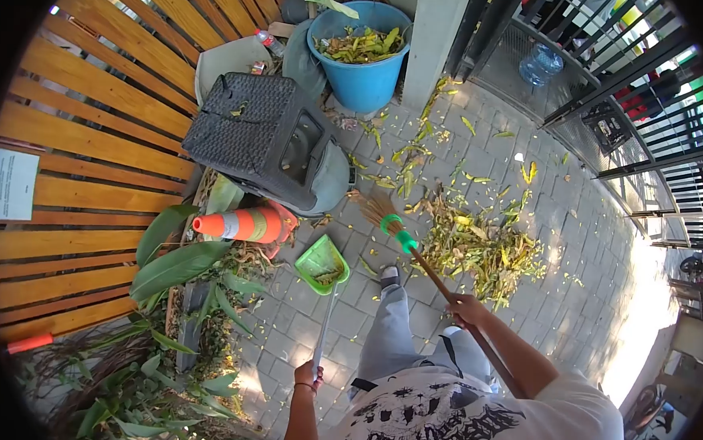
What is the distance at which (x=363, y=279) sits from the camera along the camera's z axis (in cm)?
142.9

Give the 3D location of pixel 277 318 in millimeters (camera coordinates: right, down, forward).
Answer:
(-492, 644, 1478)

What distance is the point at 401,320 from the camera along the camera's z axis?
0.885 meters

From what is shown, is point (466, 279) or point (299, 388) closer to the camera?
point (299, 388)

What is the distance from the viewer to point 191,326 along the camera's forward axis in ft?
3.539

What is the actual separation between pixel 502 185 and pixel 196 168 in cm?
177.5

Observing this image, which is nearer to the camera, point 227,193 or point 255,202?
point 227,193

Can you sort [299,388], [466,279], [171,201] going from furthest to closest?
1. [466,279]
2. [171,201]
3. [299,388]

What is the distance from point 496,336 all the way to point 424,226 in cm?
99.1

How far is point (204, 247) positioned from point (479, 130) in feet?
5.421

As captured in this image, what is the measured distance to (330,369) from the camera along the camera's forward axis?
4.611ft

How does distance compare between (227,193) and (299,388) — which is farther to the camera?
(227,193)

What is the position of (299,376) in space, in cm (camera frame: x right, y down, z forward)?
(-14.9, 43.5, 57.6)

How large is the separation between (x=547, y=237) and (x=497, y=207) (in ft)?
1.543

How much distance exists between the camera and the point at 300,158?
3.037 feet

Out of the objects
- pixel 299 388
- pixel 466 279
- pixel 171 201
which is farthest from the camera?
pixel 466 279

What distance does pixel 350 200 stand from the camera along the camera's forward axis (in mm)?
1438

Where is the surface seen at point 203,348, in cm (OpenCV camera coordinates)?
(-114.4, 96.2, 143.6)

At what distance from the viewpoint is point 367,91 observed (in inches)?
45.68

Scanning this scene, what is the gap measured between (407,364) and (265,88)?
813mm

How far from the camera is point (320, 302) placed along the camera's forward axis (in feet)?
4.749

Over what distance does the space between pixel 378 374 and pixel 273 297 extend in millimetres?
1119

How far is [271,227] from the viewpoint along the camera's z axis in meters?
1.470
